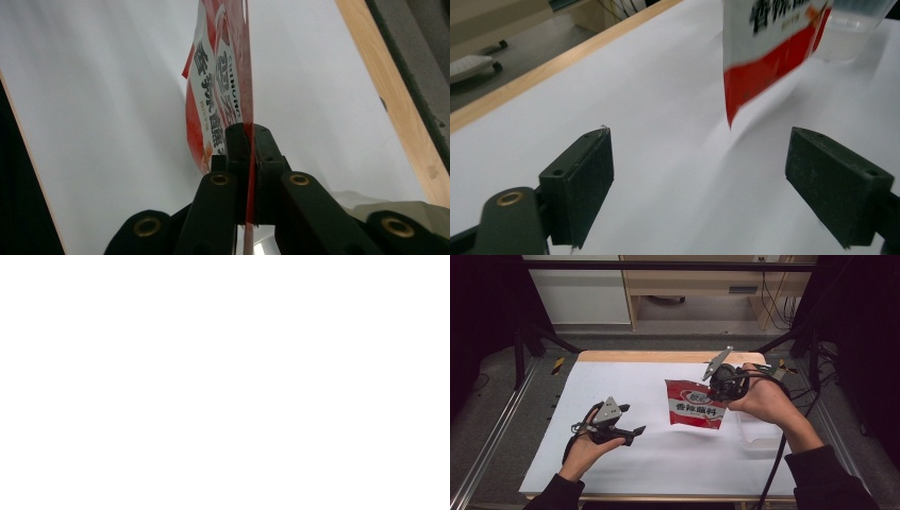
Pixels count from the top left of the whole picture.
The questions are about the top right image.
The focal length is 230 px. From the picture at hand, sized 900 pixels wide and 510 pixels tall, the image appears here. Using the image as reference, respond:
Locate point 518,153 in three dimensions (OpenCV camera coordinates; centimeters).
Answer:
(-18.8, 3.1, 27.4)

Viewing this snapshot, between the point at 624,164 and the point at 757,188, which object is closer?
the point at 757,188

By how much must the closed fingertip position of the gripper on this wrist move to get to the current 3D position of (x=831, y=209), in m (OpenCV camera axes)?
(0.042, 0.020, -0.038)

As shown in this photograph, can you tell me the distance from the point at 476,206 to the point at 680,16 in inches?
17.81

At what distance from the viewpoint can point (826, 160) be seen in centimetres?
7.7

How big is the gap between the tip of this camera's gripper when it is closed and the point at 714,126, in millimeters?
167

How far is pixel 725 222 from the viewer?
20.1cm

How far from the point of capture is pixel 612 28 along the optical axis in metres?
0.52

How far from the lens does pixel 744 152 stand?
247 mm

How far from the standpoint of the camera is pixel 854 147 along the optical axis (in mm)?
236

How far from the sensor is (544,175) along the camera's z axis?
6.5 centimetres

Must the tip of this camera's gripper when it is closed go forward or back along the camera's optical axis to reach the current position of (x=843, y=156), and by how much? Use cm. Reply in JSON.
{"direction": "back", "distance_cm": 4.0}

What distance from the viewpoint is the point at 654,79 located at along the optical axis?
0.35 meters

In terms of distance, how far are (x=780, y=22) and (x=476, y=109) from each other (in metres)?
0.45

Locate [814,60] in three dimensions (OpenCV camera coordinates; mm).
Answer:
(208, -99, 342)

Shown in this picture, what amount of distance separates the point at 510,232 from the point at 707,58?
0.35m

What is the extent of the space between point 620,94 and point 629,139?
0.291 feet

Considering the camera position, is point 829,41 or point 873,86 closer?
point 873,86

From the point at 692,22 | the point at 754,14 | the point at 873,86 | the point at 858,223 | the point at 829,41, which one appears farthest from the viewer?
the point at 692,22

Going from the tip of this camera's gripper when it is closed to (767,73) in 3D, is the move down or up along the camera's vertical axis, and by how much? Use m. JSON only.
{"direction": "up", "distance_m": 0.058}

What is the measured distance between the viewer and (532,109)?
324 mm

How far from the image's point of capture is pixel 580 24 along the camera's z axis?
1881 mm

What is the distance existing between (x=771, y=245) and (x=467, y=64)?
189.2cm

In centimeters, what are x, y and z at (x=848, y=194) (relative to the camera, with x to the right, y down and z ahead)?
(5.2, 2.0, 6.9)

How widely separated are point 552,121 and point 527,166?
0.07 metres

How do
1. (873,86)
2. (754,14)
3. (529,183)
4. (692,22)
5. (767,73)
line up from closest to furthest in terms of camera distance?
(754,14) → (767,73) → (529,183) → (873,86) → (692,22)

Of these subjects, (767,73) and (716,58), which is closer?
(767,73)
